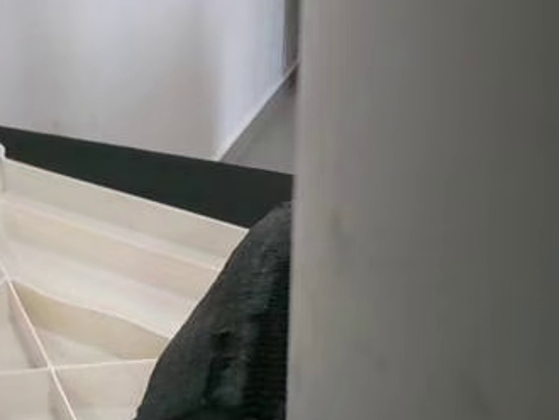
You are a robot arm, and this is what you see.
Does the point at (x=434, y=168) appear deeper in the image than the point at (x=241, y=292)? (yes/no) No.
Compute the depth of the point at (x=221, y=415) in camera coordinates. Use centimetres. About 6.8 centimeters.
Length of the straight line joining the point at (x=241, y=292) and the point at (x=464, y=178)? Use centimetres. About 3.4 centimeters.
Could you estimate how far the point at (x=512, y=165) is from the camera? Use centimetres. About 4.9 centimeters.
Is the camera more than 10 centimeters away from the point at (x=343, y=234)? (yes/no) No.
